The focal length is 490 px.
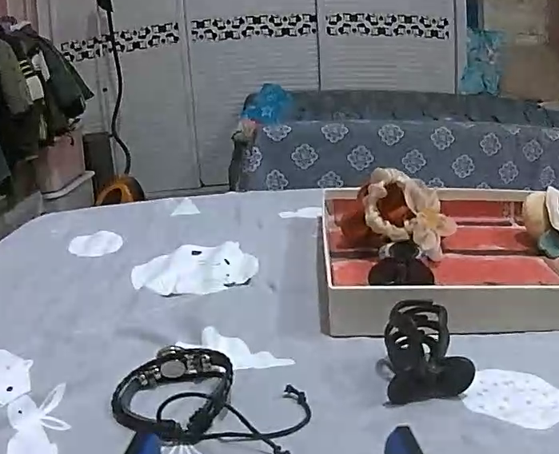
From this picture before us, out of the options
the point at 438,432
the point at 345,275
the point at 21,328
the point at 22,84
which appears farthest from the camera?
the point at 22,84

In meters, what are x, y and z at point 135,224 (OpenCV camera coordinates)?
(-0.161, -0.006, 0.537)

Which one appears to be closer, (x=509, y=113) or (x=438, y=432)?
(x=438, y=432)

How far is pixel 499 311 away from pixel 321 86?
10.957ft

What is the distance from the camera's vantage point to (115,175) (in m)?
3.24

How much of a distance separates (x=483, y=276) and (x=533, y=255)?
0.08m

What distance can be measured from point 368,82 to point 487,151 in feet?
6.69

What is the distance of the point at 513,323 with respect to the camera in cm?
29.4

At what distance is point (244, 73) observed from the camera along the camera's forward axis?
341.8cm

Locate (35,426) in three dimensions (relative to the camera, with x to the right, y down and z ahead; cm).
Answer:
(-13.4, 10.5, 22.9)

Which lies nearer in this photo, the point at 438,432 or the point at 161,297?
the point at 438,432

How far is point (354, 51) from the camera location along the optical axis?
337.8 cm

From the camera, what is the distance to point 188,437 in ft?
0.71

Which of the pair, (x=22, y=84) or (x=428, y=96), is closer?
(x=22, y=84)

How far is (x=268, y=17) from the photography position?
10.804ft

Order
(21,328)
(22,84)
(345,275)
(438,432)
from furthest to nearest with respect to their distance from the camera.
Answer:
1. (22,84)
2. (345,275)
3. (21,328)
4. (438,432)

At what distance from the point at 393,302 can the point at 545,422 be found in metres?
0.12

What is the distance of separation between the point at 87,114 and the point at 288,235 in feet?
10.92

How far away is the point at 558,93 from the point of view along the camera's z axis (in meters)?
3.28

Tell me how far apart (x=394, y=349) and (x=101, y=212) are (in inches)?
17.76

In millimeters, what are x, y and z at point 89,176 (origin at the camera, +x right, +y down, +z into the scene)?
(-1241, -363, 3071)

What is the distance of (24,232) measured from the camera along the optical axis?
539 millimetres

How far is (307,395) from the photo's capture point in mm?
251
